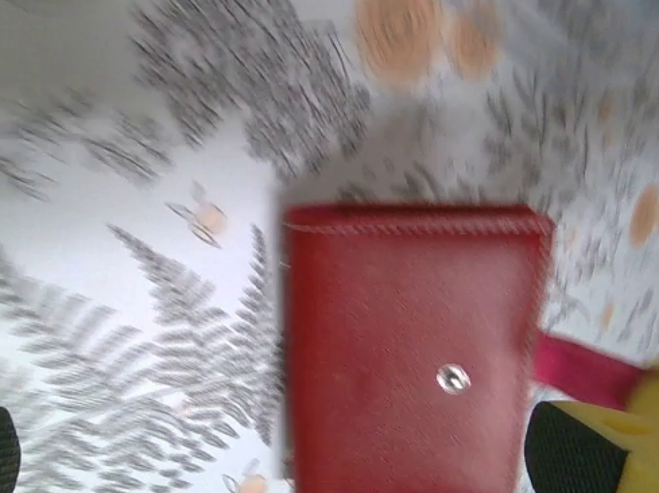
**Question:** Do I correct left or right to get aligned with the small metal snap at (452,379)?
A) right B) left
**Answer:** A)

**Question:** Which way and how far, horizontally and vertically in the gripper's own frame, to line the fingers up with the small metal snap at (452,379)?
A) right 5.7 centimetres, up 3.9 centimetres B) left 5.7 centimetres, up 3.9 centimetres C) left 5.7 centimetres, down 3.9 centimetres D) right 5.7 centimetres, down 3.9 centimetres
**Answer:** D)

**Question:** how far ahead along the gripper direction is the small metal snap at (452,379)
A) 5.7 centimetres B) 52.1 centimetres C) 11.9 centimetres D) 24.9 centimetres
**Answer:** A)

